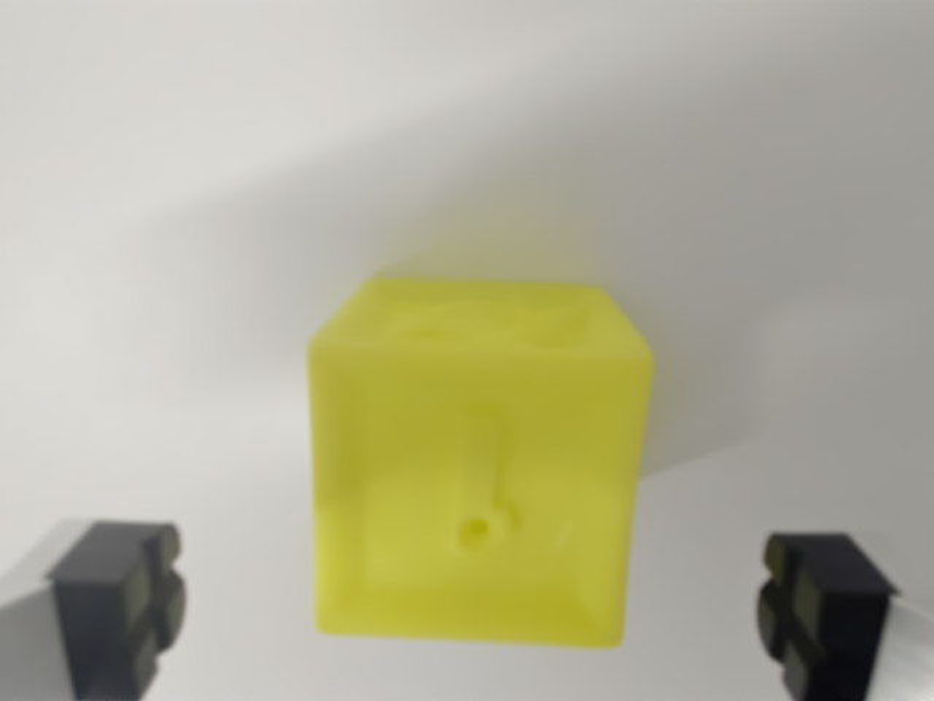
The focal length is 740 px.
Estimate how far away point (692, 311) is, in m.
0.166
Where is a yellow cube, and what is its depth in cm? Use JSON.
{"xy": [477, 408], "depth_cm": 11.7}
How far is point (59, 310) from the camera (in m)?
0.166
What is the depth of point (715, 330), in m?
0.167
